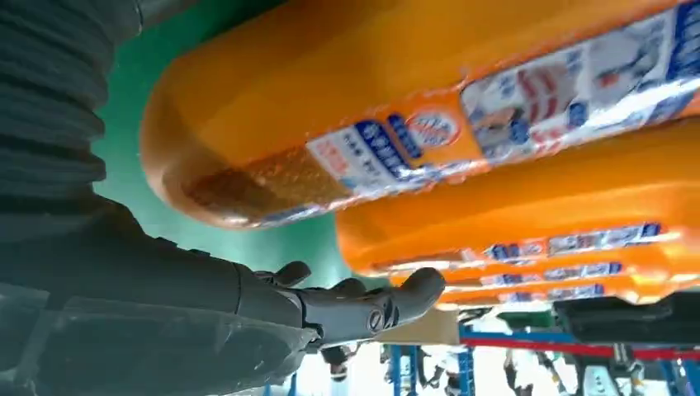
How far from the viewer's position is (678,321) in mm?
720
